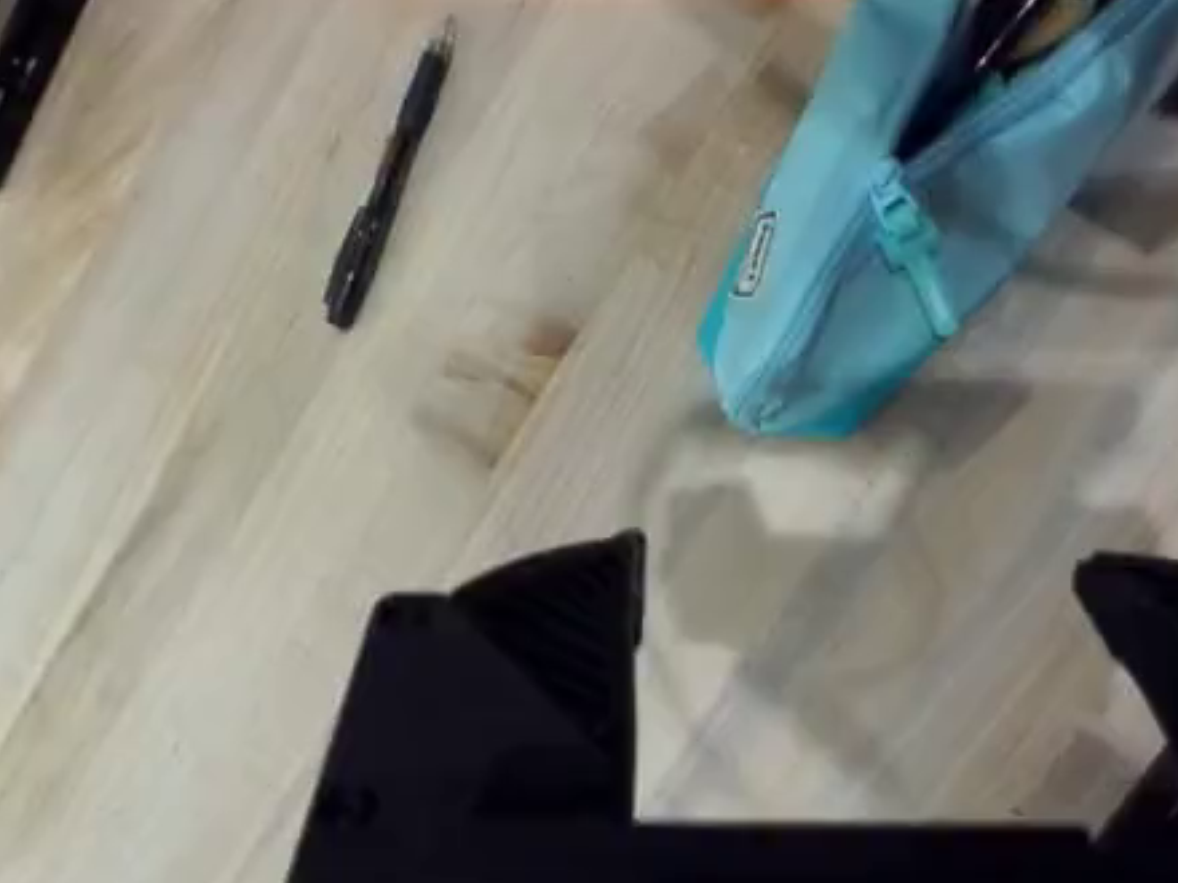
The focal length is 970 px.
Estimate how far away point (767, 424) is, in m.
0.376
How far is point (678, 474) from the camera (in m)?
0.418
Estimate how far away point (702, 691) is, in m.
0.417
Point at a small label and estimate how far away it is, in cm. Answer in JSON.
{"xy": [750, 274], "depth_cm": 37.0}
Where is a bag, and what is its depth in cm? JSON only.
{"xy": [887, 236], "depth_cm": 31.7}
